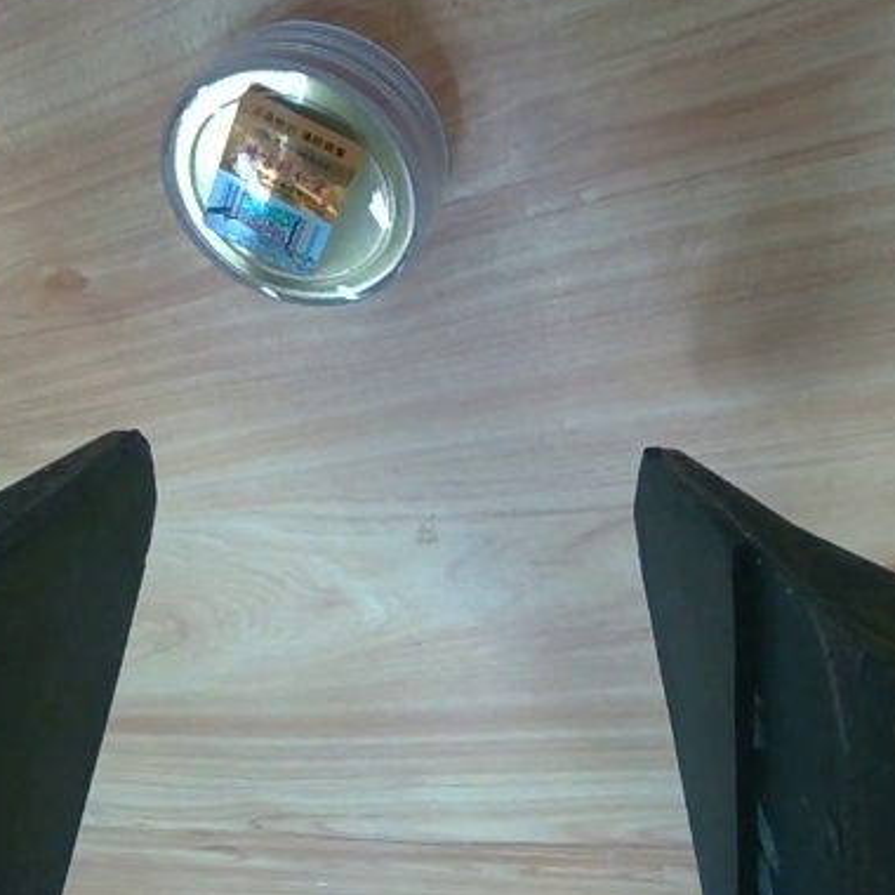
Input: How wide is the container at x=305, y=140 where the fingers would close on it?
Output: Around 3.8 centimetres
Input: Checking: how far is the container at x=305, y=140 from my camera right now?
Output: Around 13.6 centimetres
